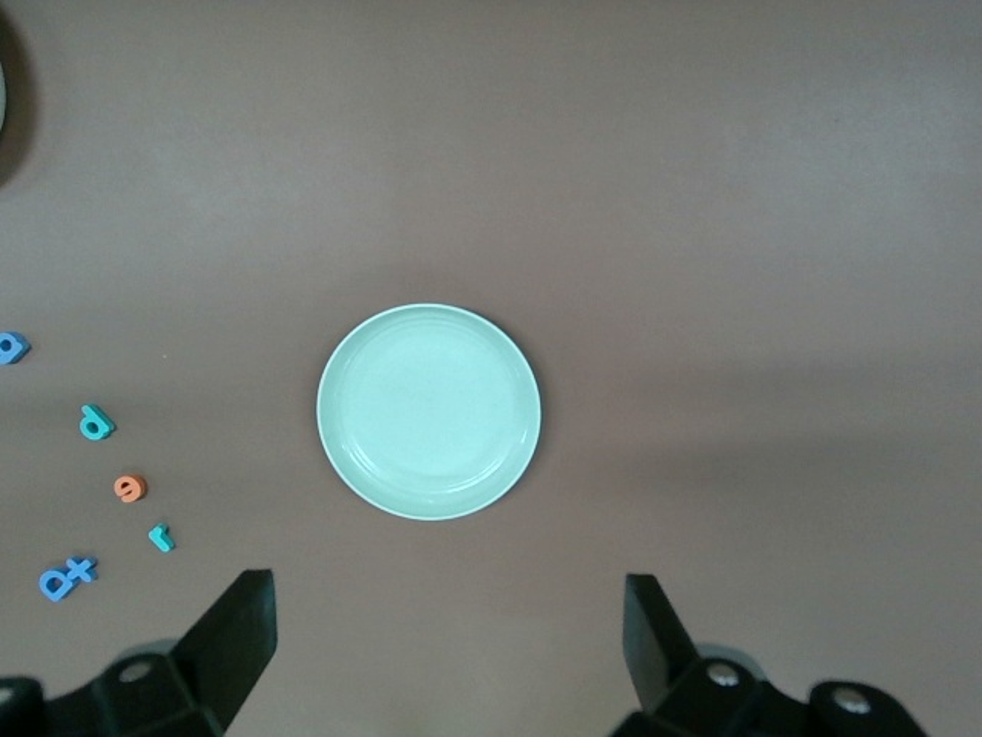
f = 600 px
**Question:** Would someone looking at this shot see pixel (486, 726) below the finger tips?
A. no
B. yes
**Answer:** B. yes

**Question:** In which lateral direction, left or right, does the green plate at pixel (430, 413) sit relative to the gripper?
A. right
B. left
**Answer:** B. left

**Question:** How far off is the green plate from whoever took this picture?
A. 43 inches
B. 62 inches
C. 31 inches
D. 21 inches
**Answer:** D. 21 inches

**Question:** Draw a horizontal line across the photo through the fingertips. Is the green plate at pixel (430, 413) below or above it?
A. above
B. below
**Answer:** A. above

